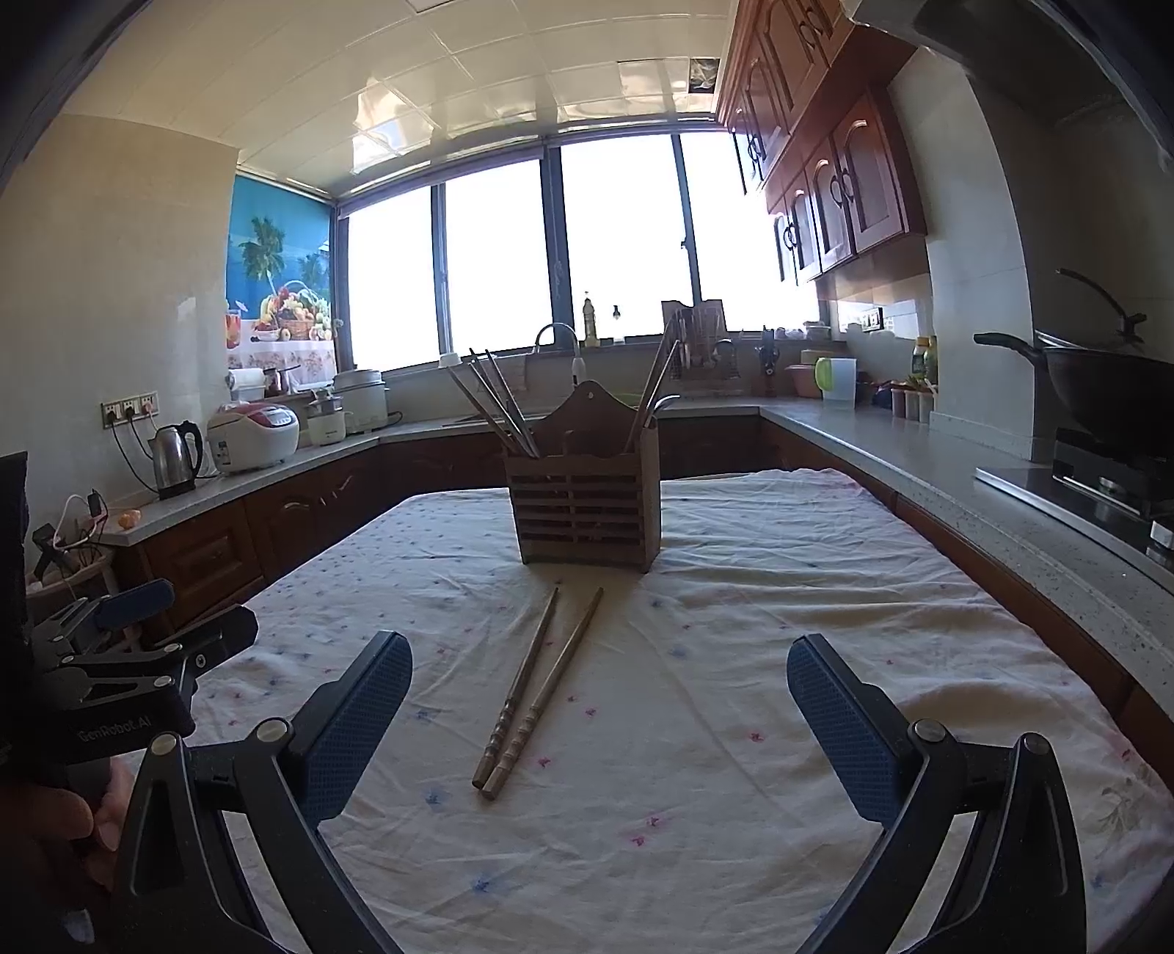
Input: Which direction, left or right, should a viewer glance to move from the rice cooker at [246, 435] over to the wooden chopstick at [536, 710] in this picture?
Output: Right.
Input: Would the rice cooker at [246, 435] be left of centre in a horizontally flipped copy of this image?
Output: No.
Input: If you read the image row by row starting at the bottom edge, which of the rice cooker at [246, 435] or the wooden chopstick at [536, 710] comes up first?
Output: The wooden chopstick.
